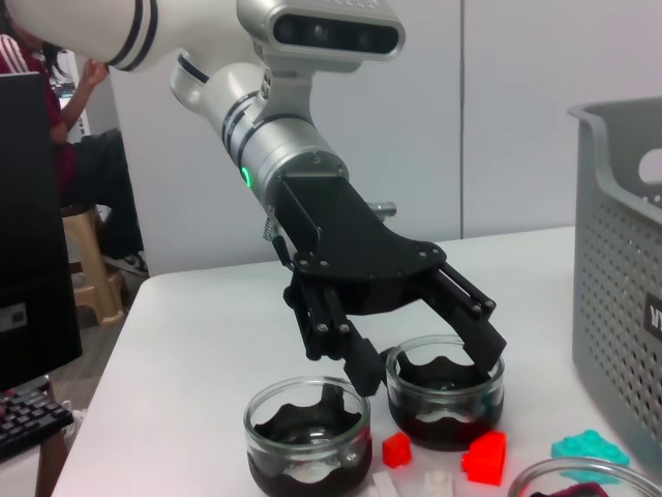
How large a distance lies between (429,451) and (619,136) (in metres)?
0.258

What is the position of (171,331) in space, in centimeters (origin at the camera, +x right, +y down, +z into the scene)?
(-15.3, 7.3, 57.9)

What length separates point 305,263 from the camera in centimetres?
33.0

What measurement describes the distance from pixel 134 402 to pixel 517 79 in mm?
523

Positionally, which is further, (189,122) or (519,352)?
(189,122)

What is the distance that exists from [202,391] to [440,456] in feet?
0.621

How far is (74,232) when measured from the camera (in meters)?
2.046

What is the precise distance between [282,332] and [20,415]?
0.414 metres

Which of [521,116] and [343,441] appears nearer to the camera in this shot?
[343,441]

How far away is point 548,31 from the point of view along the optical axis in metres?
0.689

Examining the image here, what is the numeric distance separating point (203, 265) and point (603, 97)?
50.5cm

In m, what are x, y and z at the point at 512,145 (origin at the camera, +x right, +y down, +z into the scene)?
(0.205, -0.125, 0.736)

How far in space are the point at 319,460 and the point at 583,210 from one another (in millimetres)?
230

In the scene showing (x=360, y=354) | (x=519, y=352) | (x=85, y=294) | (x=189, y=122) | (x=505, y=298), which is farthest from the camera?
(x=85, y=294)

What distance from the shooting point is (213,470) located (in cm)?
39.1

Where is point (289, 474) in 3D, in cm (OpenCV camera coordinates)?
(-2.6, 12.0, 34.0)

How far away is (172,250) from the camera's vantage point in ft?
2.460

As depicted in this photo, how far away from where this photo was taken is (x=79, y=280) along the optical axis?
2118 mm

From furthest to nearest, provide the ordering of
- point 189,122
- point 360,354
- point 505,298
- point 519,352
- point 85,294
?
point 85,294 → point 189,122 → point 505,298 → point 519,352 → point 360,354

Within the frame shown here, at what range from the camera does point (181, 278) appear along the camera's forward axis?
2.322 ft

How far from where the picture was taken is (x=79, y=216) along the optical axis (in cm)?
203.4

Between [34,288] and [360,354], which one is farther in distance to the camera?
[34,288]

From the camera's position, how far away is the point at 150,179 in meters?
0.720
